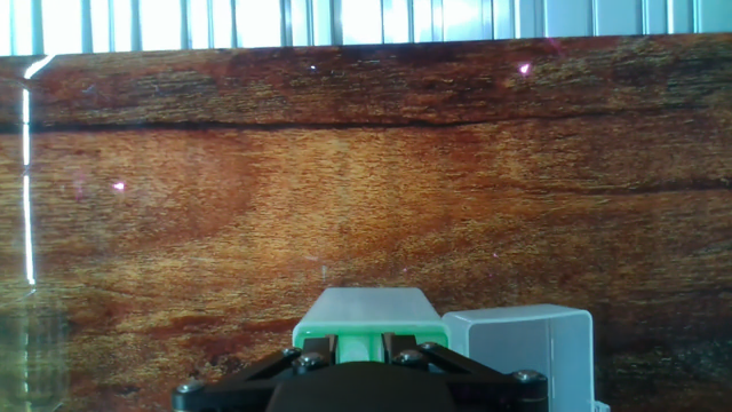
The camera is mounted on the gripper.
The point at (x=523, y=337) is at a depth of 13.0 in.
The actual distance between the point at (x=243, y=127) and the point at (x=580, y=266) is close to 11.4 in.
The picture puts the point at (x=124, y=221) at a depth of 16.3 in.
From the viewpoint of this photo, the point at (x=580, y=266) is 16.2 in away.
